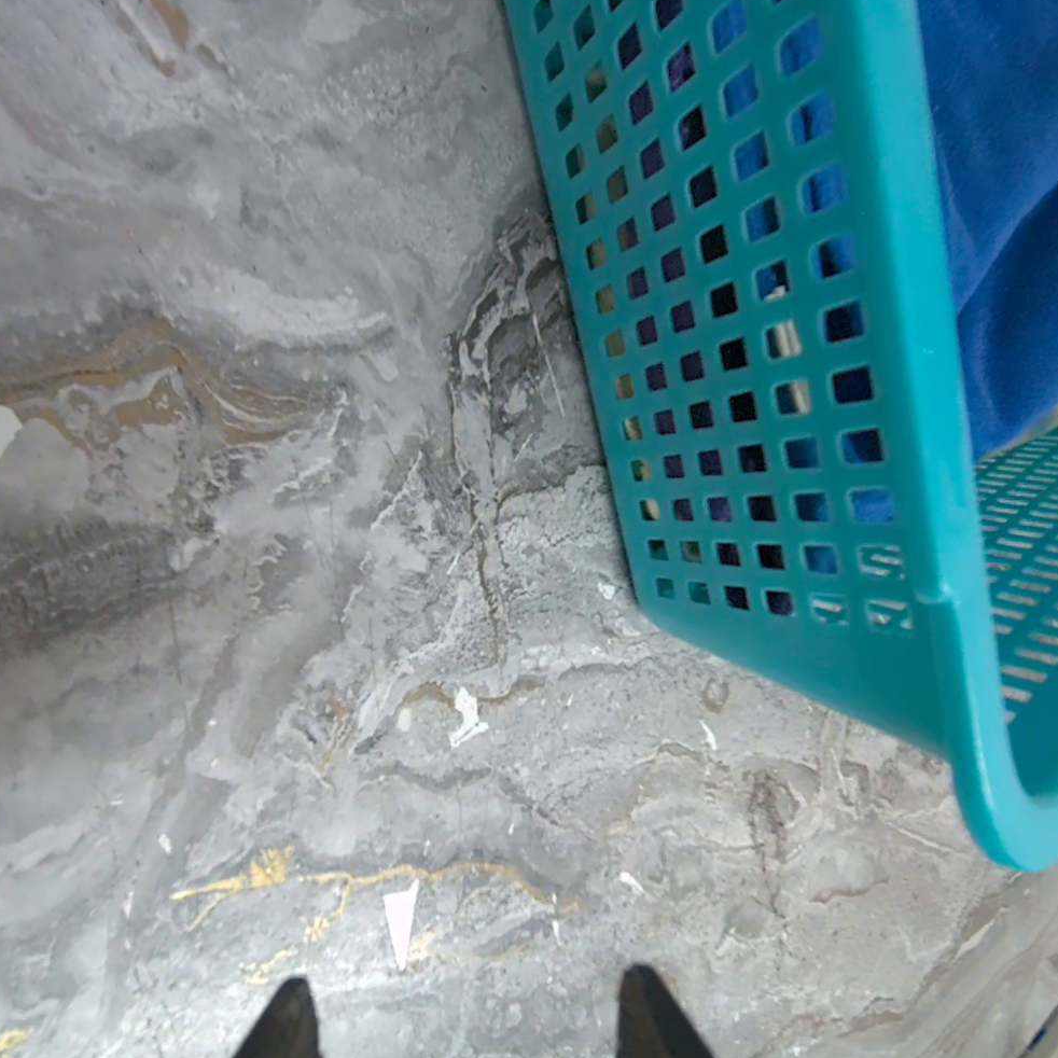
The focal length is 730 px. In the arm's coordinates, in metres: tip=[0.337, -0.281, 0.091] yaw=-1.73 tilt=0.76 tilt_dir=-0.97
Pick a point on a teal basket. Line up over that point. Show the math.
Teal basket: pixel (793, 302)
Where the gripper would land: (254, 859)
Offset right in the picture ≈ 0.079 m
Offset up in the picture ≈ 0.106 m
Picture right, in the arm's axes = (cos(yaw), sin(yaw)) = (cos(-1.73), sin(-1.73)) = (-0.159, -0.987)
Picture up, in the arm's axes = (-sin(yaw), cos(yaw)) = (0.987, -0.159)
Move = offset right × picture right + offset up × picture up = 0.079 × (-0.159, -0.987) + 0.106 × (0.987, -0.159) = (0.092, -0.095) m
New position = tip + move = (0.337, -0.281) + (0.092, -0.095) = (0.429, -0.376) m
Length of the move = √(0.092² + (-0.095)²) = 0.132 m
Lined up to begin with (within 0.02 m)? 0.132 ≥ 0.02, so no
